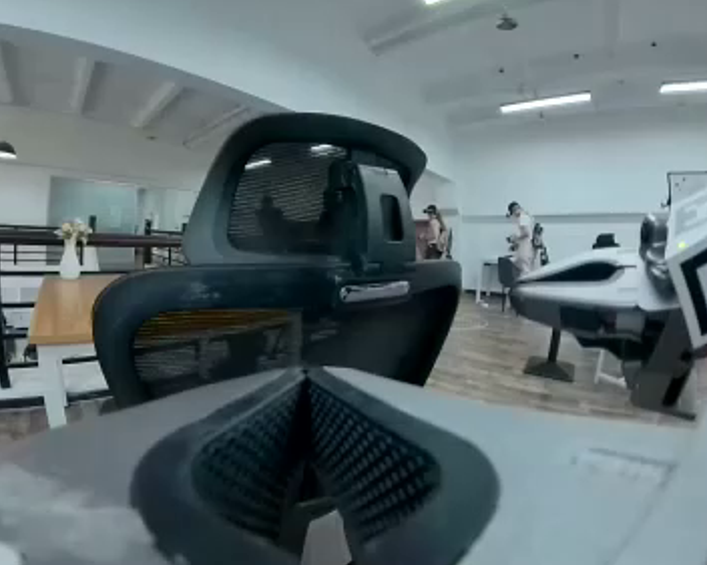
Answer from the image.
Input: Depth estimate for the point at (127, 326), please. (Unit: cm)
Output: 21.6 cm
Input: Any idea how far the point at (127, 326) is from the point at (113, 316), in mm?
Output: 15 mm
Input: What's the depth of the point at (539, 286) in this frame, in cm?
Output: 22.6 cm
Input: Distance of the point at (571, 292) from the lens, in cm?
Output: 20.8 cm
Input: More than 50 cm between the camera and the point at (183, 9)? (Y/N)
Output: Y
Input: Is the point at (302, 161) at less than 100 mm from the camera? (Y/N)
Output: N
